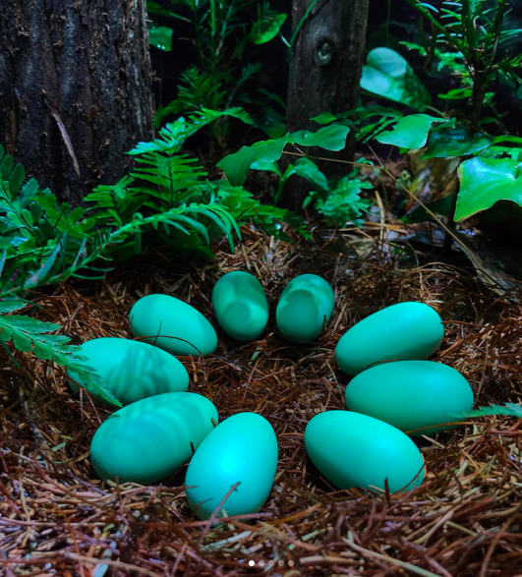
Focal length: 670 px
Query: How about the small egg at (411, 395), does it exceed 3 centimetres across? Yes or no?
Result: Yes
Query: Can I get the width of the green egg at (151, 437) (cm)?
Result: 8.0 centimetres
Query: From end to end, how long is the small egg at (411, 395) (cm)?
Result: 13.4 centimetres
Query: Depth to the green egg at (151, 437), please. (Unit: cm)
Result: 65.4 centimetres
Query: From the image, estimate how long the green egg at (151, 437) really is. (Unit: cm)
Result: 13.3 centimetres
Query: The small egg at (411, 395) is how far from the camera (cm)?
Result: 70.2 centimetres
